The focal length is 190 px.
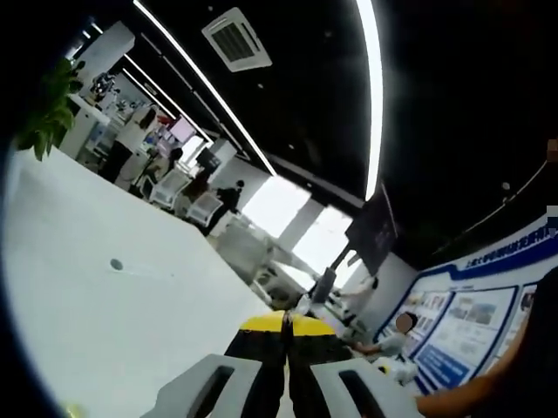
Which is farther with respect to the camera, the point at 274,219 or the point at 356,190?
the point at 274,219

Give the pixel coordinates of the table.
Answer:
[105, 322]

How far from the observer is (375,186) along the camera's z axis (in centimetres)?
249.5

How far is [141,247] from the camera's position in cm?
46.9

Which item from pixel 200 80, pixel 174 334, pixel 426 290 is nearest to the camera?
pixel 174 334

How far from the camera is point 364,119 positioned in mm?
2040

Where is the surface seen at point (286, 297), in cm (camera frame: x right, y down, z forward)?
(-2.6, 88.1, 223.5)

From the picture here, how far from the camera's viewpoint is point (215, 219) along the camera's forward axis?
350.7 centimetres

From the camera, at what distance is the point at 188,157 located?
5246 millimetres

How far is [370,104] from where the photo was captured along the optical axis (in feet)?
4.259

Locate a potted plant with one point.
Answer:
[48,117]

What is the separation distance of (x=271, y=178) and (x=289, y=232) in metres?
1.951

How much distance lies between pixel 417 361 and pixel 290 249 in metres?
4.023

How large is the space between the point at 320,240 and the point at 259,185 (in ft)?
8.456

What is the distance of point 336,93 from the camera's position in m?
1.880

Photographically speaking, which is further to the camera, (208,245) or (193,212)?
(193,212)

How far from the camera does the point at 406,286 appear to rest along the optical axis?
12.184ft

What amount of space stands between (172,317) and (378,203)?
1.014 meters

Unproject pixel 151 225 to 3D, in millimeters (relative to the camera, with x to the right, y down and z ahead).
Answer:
(-601, -9, 648)
